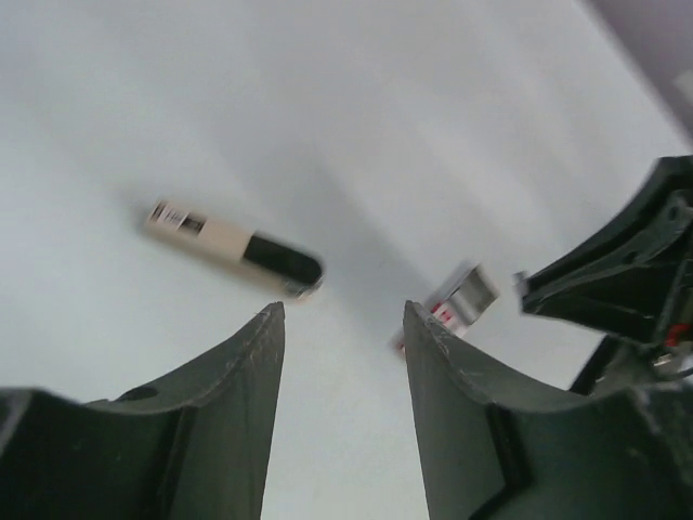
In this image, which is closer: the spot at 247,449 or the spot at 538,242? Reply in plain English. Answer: The spot at 247,449 is closer.
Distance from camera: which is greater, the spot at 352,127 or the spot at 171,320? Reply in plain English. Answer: the spot at 352,127
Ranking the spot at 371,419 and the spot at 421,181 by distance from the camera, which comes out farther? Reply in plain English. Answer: It's the spot at 421,181.
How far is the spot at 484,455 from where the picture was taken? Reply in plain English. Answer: It's roughly 64 mm from the lens.
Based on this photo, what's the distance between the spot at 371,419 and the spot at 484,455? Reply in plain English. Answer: Roughly 332 mm in a straight line.
